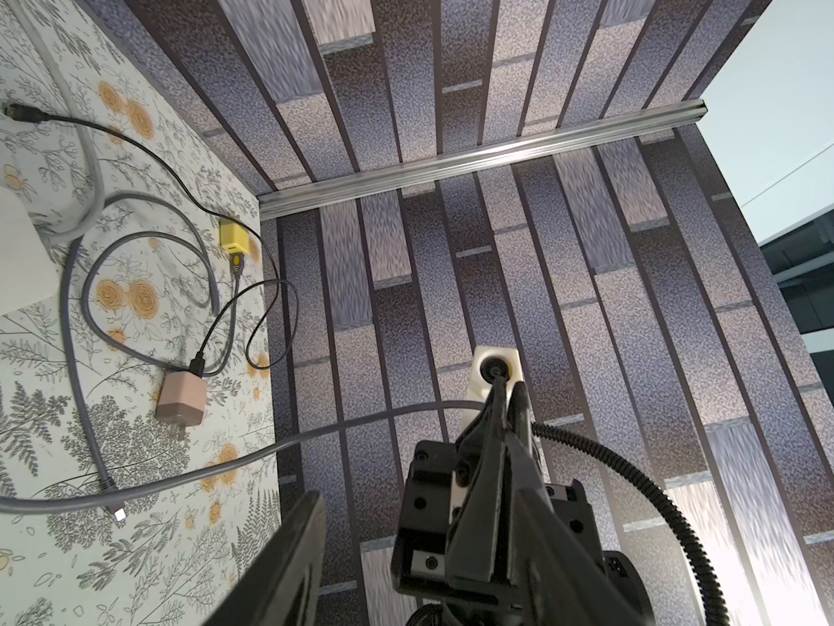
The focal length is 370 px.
How far are the gripper fingertips from the white power strip?
A: 29.5cm B: 16.1cm C: 99.5cm D: 54.2cm
=> A
